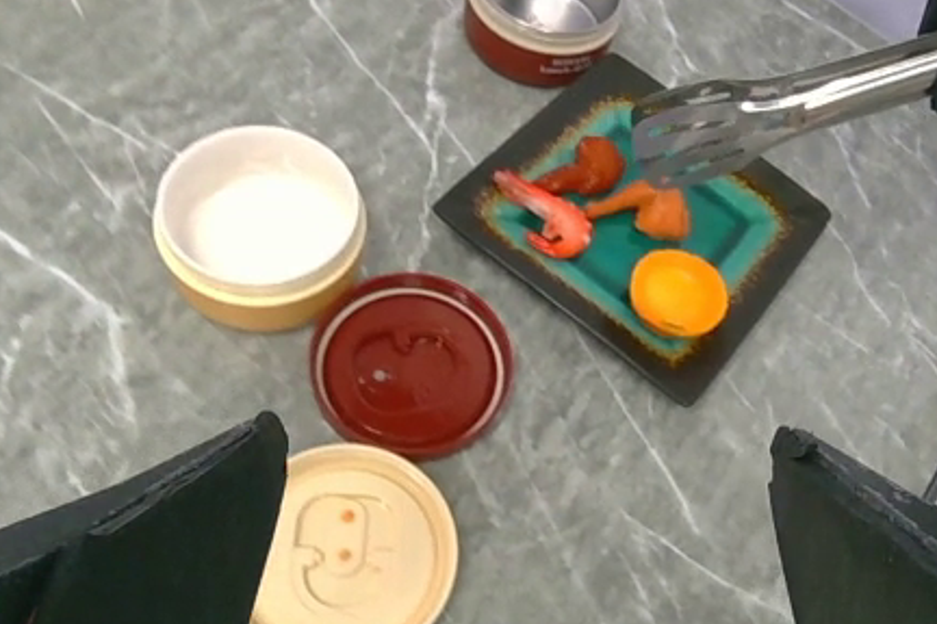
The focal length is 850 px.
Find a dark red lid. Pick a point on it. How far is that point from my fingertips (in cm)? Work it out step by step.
Where the fingertips would meet: at (525, 442), depth: about 14.9 cm
Dark red lid: at (413, 365), depth: about 50.7 cm
Forward = object depth - fingertip depth = 50.7 - 14.9 = 35.8 cm
Right of the fingertips: about -8.1 cm
Down from the fingertips: about -0.3 cm
Total distance = sqrt(forward^2 + right^2 + down^2) = sqrt(35.8^2 + (-8.1)^2 + (-0.3)^2) = 36.7 cm
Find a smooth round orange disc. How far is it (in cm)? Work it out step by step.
Pixel: (675, 291)
Opposite edges: (630, 294), (727, 294)
Span in pixels = 727 - 630 = 97 px
Physical span: about 6.3 cm
Distance from the camera = focal length * physical span / span in pixels = 850 * 6.3 / 97 = 55.2 cm
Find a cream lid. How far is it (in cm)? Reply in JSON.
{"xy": [350, 555], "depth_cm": 44.7}
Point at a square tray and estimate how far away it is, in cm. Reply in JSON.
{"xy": [740, 304], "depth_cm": 56.6}
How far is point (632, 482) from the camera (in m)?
0.51
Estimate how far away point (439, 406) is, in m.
0.50
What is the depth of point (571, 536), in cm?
48.5
